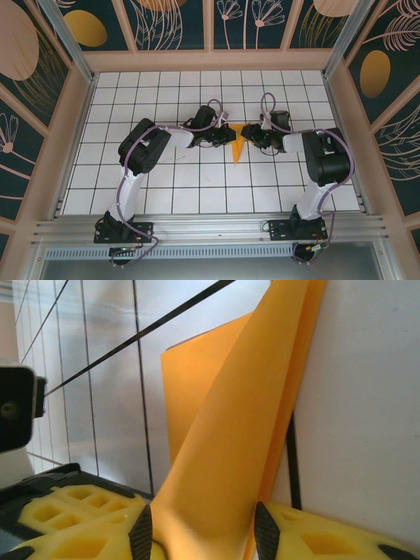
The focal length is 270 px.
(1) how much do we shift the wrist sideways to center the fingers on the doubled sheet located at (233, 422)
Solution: 0.3 in to the right
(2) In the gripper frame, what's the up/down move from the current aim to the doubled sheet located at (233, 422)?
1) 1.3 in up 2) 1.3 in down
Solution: 1) 1.3 in up
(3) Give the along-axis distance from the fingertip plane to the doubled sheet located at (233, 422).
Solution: 0.3 in
